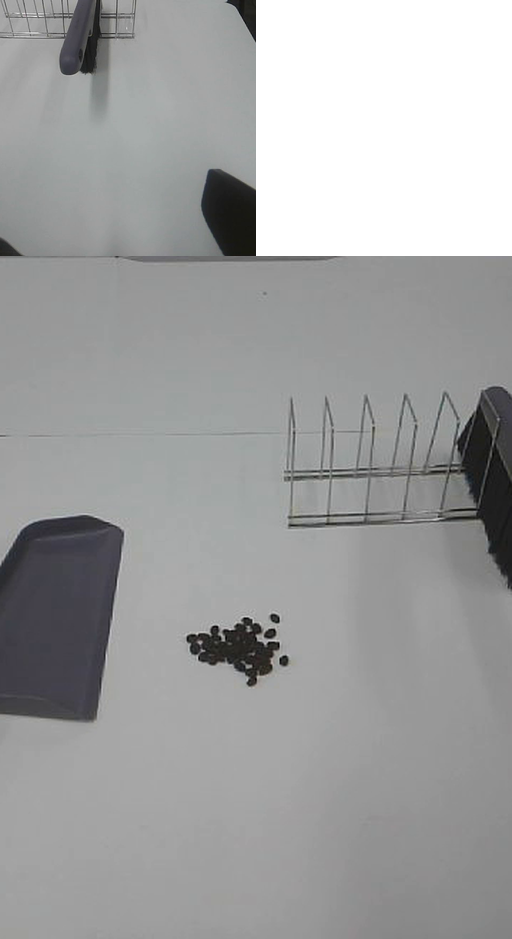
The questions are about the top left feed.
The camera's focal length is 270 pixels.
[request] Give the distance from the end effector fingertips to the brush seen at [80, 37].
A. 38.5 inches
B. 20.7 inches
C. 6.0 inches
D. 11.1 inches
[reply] D
